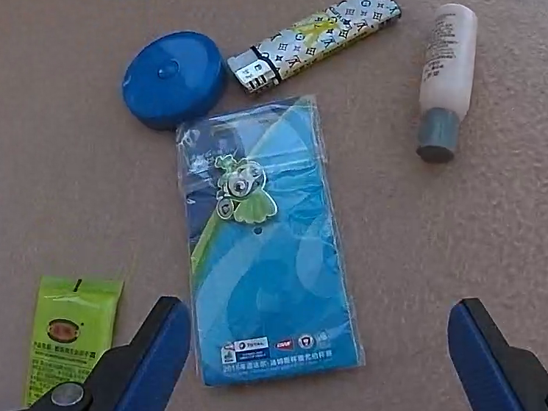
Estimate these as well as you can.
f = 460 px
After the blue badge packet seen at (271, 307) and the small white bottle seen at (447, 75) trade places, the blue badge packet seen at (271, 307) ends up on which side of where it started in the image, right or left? right
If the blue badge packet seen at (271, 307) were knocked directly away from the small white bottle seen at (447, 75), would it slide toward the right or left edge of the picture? left
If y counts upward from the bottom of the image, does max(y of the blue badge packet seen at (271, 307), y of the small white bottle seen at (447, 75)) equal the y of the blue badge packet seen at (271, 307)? no
